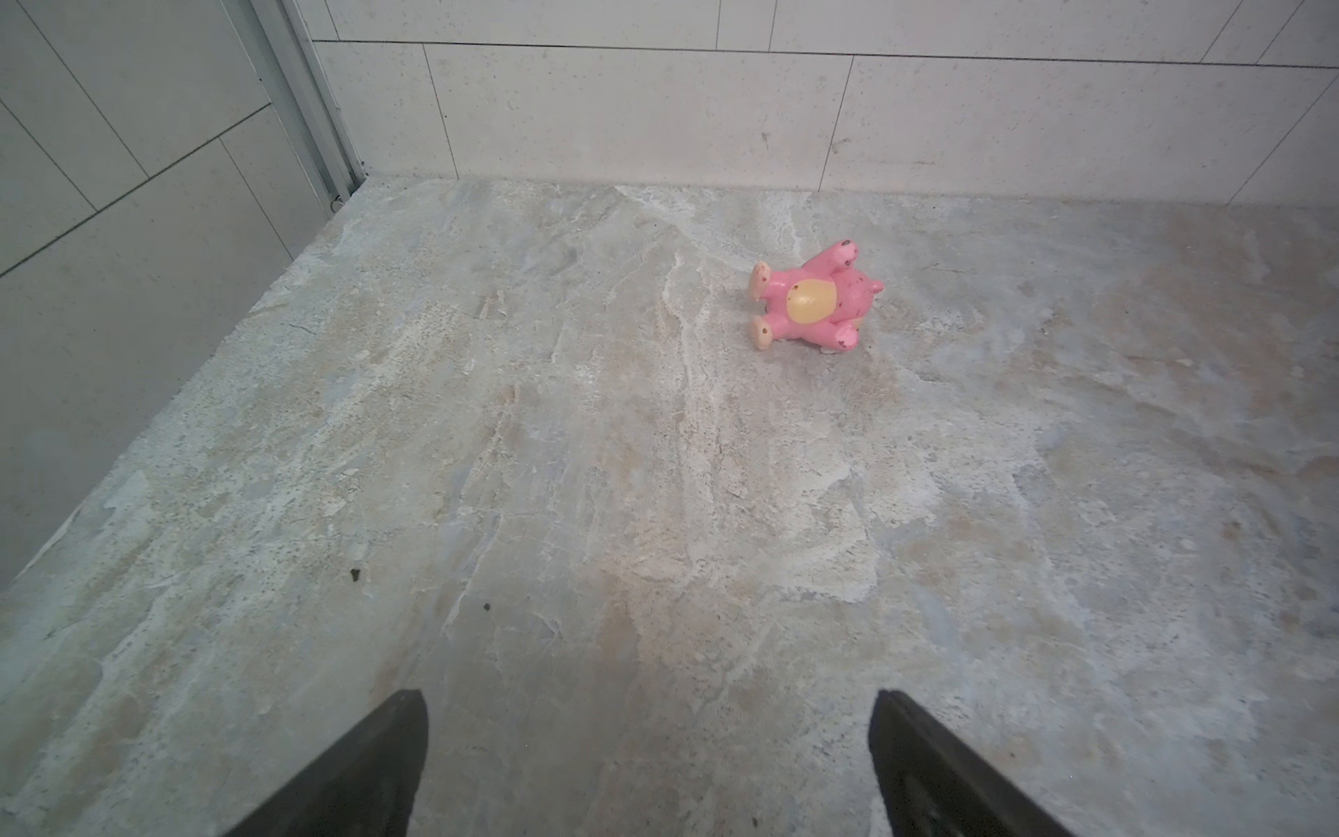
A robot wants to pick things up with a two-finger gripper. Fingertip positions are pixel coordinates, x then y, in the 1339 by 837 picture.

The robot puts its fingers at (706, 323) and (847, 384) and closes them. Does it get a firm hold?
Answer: No

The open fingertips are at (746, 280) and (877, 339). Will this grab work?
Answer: Yes

